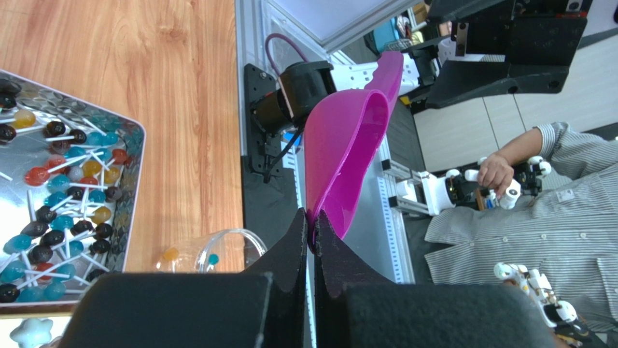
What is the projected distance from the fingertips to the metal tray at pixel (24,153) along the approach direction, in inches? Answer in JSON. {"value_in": 4.2}
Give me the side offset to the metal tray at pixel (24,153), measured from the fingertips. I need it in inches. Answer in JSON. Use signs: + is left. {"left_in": 10.0}
